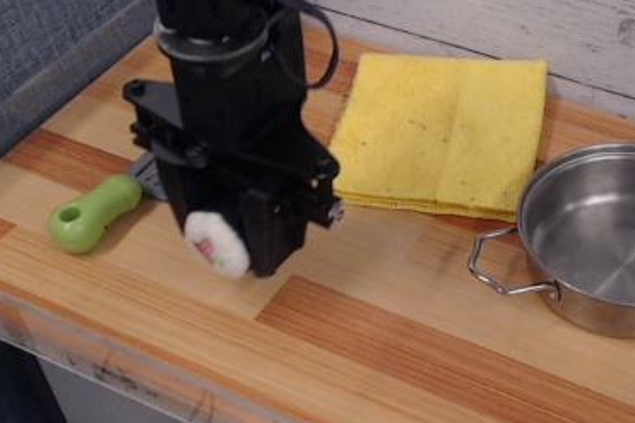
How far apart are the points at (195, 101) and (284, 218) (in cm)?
5.7
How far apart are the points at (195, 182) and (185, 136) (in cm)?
2.1
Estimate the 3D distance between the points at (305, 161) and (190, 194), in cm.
7.0
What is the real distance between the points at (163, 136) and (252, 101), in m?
0.053
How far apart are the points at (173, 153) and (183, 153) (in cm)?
0.4
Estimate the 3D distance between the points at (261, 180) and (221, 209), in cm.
6.1
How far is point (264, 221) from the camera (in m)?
0.411
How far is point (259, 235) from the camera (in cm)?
41.9
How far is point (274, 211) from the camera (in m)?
0.406
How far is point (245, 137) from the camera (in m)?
0.400
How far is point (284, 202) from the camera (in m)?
0.410
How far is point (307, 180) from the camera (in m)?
0.419
